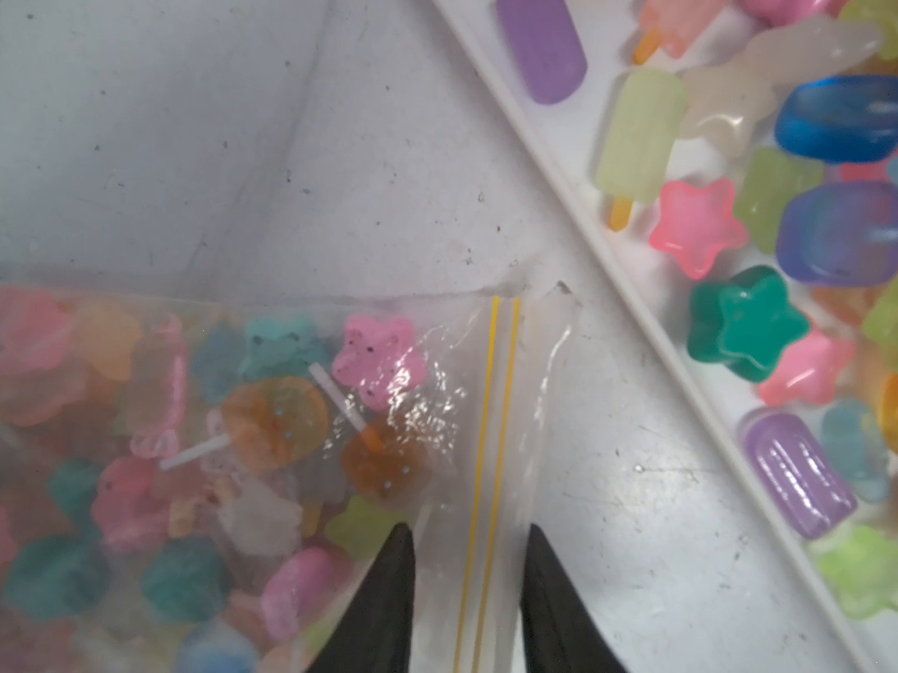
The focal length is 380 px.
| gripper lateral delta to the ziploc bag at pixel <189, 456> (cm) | 7 left |
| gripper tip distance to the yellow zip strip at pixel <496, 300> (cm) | 6 |
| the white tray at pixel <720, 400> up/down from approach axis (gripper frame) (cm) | 3 up |
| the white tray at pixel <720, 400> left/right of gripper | right |
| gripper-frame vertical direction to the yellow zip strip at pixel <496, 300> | up |
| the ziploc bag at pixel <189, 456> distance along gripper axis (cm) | 1 |
